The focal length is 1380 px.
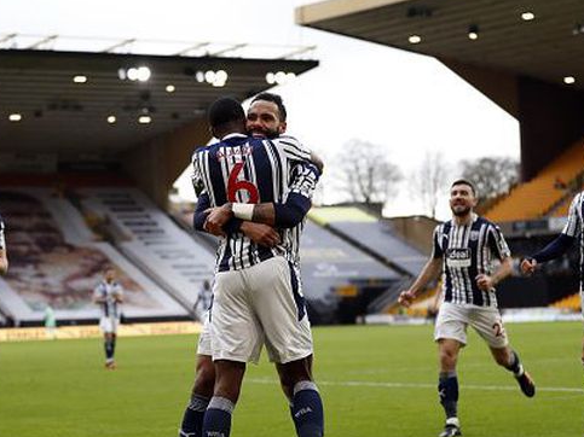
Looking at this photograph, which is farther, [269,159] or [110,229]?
[110,229]

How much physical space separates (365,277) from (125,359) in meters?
31.3

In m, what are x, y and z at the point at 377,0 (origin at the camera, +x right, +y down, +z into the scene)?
(2.80, -7.12, 45.13)

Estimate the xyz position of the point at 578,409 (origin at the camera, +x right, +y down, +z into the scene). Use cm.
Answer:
(289, 193, 1395)

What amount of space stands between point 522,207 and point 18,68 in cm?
2252

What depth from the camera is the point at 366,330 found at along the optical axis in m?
46.9

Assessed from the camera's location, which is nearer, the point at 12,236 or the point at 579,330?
the point at 579,330

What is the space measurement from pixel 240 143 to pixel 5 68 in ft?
135

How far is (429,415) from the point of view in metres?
14.0

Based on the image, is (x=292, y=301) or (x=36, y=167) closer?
(x=292, y=301)

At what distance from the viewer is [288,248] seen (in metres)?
7.91

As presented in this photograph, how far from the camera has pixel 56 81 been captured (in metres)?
50.5

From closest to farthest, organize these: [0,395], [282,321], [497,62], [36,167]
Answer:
[282,321]
[0,395]
[497,62]
[36,167]

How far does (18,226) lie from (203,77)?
14471 millimetres

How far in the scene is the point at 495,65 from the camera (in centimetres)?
5610

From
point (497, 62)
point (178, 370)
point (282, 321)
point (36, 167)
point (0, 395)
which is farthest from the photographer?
point (36, 167)

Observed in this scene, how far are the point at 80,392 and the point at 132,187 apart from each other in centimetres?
4791

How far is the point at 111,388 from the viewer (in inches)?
795

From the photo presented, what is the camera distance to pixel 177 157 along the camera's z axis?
6333 centimetres

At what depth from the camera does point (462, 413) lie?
1410cm

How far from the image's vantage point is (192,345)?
37596 mm

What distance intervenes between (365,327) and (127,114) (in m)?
14.8

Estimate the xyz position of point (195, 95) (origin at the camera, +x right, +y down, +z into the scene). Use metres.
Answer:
(-3.86, -4.89, 54.95)
